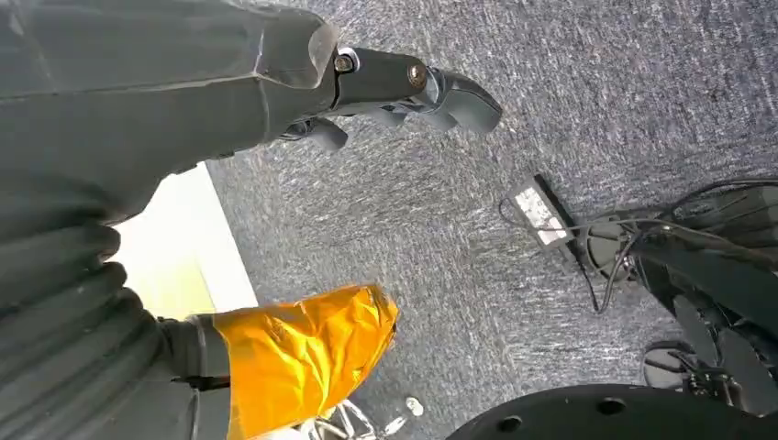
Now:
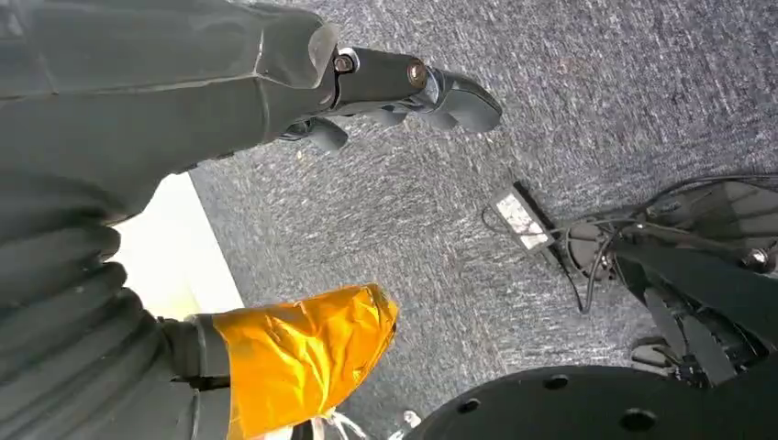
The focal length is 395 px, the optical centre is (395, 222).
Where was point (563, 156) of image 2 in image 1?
[589, 150]
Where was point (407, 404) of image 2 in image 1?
[410, 391]
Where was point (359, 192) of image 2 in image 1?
[372, 176]
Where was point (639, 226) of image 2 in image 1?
[666, 228]
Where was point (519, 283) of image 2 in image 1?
[533, 278]
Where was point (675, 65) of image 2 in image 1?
[719, 59]
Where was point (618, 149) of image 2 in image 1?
[648, 146]
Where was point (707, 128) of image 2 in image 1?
[748, 128]
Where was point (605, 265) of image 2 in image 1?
[627, 266]
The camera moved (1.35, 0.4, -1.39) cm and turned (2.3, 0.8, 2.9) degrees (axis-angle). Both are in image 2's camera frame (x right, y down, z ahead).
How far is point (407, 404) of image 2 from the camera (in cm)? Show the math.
Match in image 1: (410, 391)
Lens distortion: small
Corrected for the turn = (410, 391) rotated by (-2.3, -0.8, -2.9) degrees = (414, 409)
Parallax in x = 414 - 407 = 7 px, too small to triangulate
Depth ~ 85.4 cm
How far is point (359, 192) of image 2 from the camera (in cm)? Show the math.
Match in image 1: (372, 176)
Lens distortion: small
Corrected for the turn = (372, 176) rotated by (-2.3, -0.8, -2.9) degrees = (365, 193)
Parallax in x = 365 - 359 = 6 px, too small to triangulate
Depth ~ 79.2 cm
